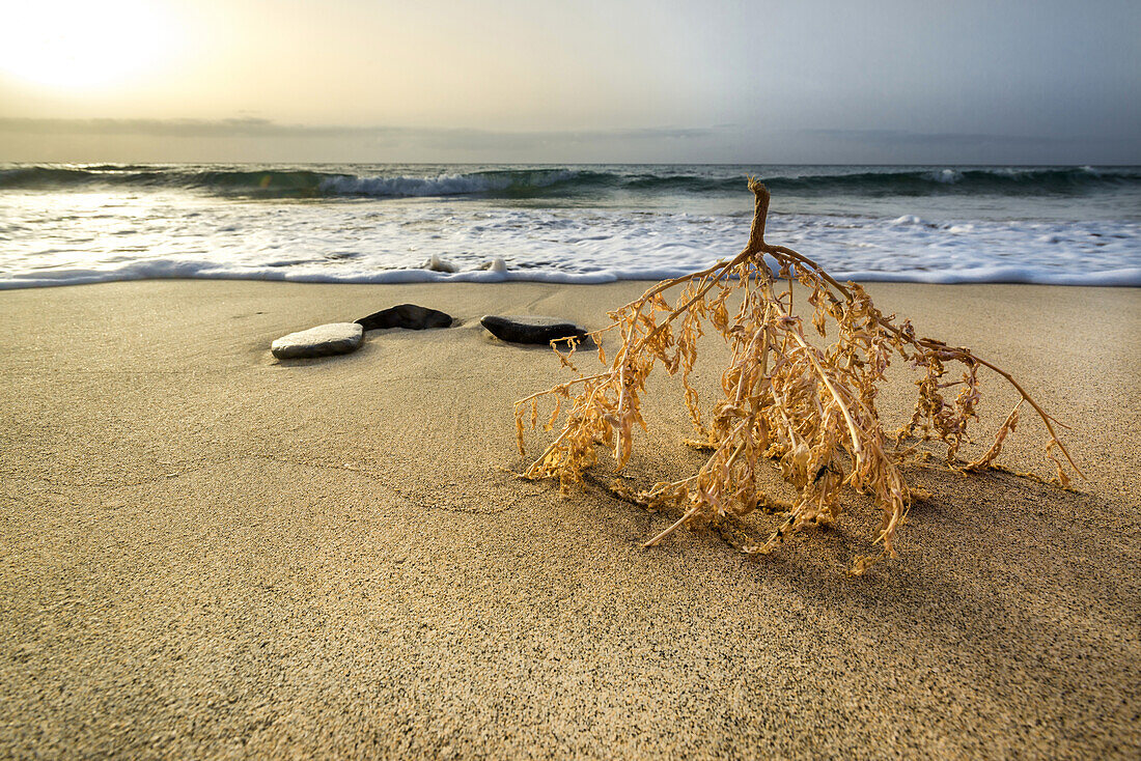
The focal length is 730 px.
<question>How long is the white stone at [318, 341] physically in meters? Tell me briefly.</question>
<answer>The real-world length of the white stone at [318, 341] comes to approximately 0.17 meters.</answer>
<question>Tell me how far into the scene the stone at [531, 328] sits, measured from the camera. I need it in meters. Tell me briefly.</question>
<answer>Along the camera's viewing axis, the stone at [531, 328] is 1.36 meters out.</answer>
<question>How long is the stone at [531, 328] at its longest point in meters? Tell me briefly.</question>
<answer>At its longest, the stone at [531, 328] measures roughly 0.20 meters.</answer>
